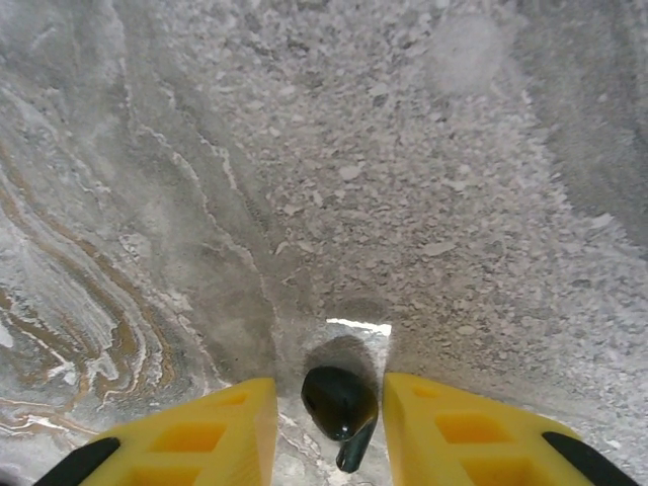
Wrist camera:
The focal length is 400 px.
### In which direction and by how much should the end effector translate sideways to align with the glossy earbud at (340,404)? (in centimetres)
Right 0.2cm.

